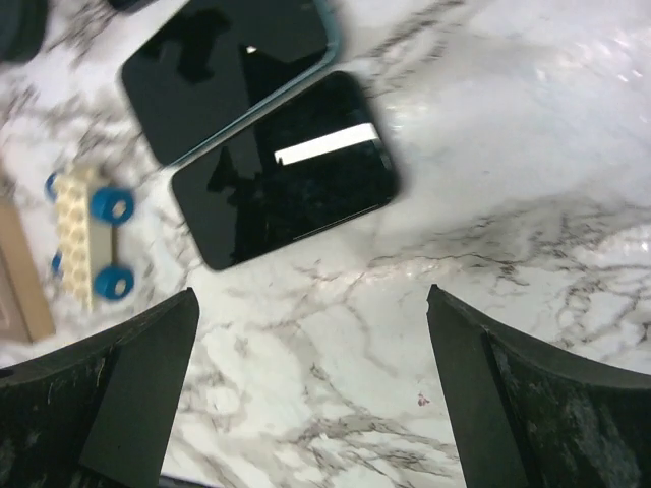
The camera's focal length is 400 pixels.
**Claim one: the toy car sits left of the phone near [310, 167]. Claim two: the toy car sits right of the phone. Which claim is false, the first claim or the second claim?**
The second claim

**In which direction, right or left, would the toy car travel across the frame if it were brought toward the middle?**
Right

